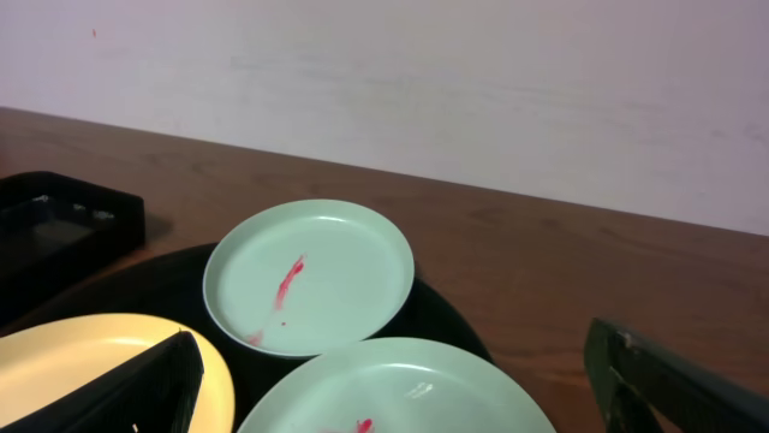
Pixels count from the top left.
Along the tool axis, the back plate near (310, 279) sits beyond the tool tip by two hundred twenty-two millimetres.
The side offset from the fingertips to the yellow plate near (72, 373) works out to two hundred twelve millimetres left.
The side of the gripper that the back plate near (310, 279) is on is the left.
